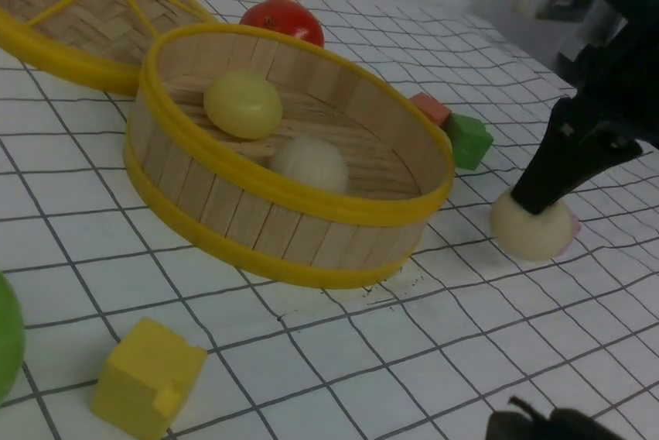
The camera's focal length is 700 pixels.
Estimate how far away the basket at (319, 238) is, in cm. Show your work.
Actual size ≈ 19.5 cm
Opposite edges: (135, 102), (430, 215)
Apparent size = √((430 − 135)² + (215 − 102)²) = 316 px
Distance from the camera = focal length × actual size / apparent size = 700 × 19.5 / 316 = 43.2 cm
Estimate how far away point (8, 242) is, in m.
0.37
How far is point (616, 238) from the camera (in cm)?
62.9
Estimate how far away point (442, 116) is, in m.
0.62
